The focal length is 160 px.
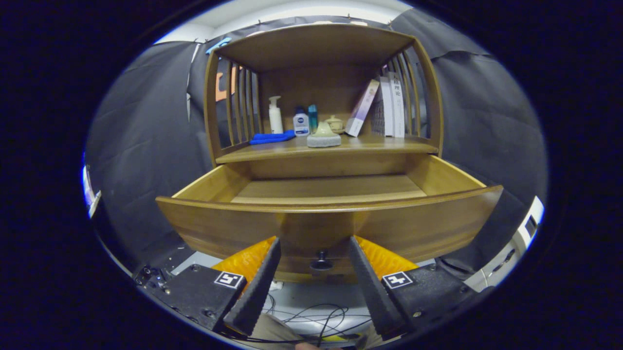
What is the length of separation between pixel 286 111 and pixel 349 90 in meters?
0.280

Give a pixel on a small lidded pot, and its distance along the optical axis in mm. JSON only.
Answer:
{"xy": [334, 123], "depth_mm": 532}

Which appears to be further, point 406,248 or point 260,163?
point 260,163

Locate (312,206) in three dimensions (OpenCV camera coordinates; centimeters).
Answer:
(-0.3, 2.8, 12.9)

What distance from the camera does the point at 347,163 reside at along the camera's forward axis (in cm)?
43.2

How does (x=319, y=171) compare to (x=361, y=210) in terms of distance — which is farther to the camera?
(x=319, y=171)

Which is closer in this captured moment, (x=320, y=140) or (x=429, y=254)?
(x=429, y=254)

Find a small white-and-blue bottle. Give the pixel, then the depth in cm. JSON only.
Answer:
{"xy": [301, 122], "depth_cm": 57.5}

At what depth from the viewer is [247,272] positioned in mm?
75

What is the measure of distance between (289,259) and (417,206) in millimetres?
148

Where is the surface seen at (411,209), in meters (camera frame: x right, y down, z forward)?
(0.085, 0.033, 0.119)

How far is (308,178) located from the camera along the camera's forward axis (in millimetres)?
454

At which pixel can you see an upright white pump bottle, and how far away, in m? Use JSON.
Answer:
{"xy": [275, 115], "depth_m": 0.529}

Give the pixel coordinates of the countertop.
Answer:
(385, 143)

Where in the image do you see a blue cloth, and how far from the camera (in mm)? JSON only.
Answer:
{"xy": [271, 137], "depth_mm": 501}

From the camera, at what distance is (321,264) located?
13.5 cm

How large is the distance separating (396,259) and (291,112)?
2.133 ft

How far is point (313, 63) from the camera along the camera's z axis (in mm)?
457

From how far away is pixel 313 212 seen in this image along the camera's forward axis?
12.4 centimetres

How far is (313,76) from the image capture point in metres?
0.511

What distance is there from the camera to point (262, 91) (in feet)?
1.782

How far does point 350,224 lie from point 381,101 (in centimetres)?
47.4

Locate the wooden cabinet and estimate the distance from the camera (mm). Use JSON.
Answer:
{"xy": [321, 97], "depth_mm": 557}
